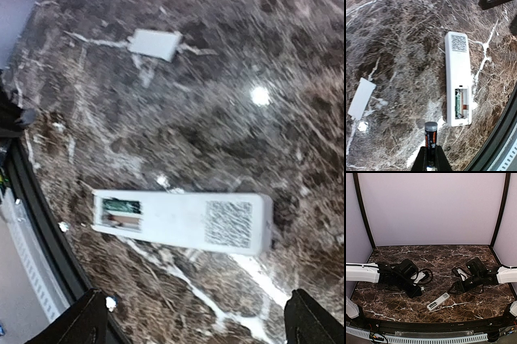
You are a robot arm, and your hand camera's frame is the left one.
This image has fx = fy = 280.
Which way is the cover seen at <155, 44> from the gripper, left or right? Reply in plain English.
left
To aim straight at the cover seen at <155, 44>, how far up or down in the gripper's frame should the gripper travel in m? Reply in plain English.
Estimate: 0.085m up.
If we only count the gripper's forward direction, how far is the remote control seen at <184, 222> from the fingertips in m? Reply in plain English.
0.077m forward.
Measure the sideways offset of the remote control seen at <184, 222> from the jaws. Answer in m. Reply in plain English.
It comes to 0.008m left.
